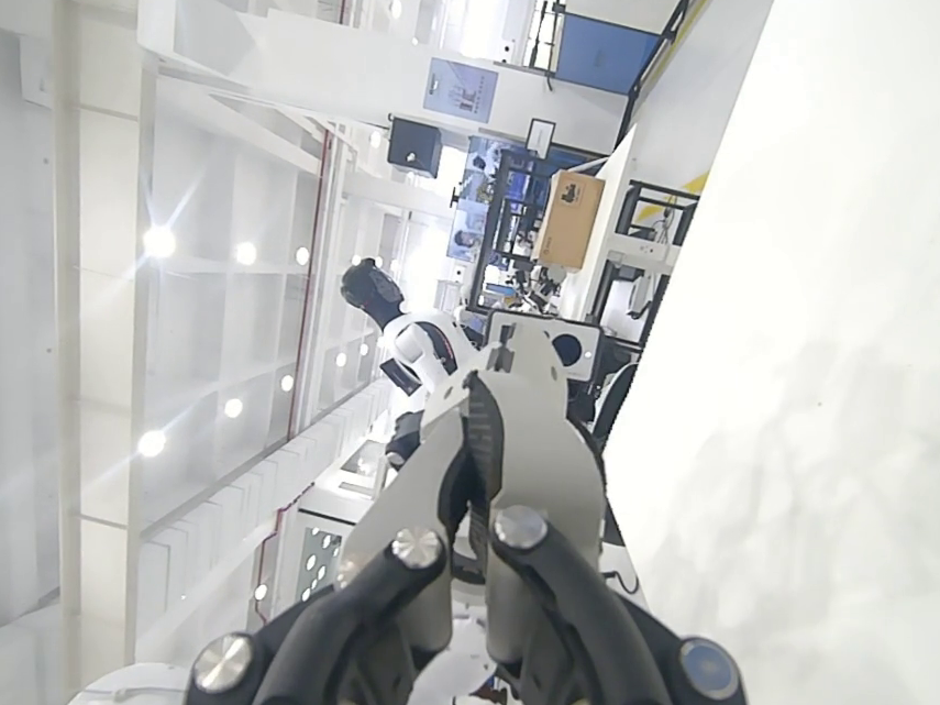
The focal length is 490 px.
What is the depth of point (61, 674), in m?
3.79
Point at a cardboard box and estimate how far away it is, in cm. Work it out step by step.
Location: (576, 195)
Opposite edges: (556, 264), (581, 174)
Span in the image = sqrt((581 - 556)^2 + (264 - 174)^2) = 93 px
Physical span ≈ 31.7 cm
Distance = focal length * physical span / span in the image = 490 * 31.7 / 93 = 167.0 cm
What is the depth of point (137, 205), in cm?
294.7
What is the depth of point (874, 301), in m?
0.23
